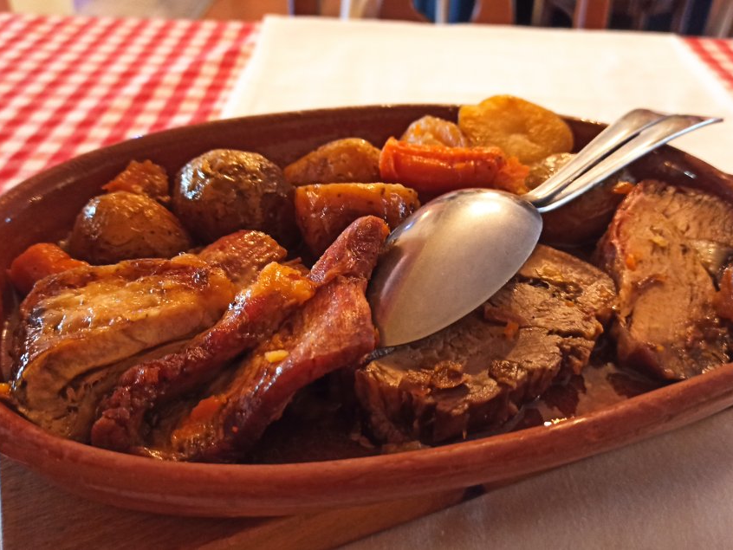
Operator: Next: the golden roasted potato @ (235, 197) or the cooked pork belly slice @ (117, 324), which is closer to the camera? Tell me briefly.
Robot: The cooked pork belly slice, by the look of it.
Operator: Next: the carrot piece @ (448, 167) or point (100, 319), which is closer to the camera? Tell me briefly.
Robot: Point (100, 319), by the look of it.
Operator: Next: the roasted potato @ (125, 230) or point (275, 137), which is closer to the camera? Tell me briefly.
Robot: The roasted potato @ (125, 230), by the look of it.
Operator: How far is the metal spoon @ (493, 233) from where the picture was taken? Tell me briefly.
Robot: Maybe 13.4 in.
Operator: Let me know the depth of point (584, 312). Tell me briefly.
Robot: Roughly 13.2 in.
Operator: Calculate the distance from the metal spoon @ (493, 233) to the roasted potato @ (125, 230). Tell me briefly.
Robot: About 6.1 in apart.
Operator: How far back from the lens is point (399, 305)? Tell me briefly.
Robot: Around 12.5 in.
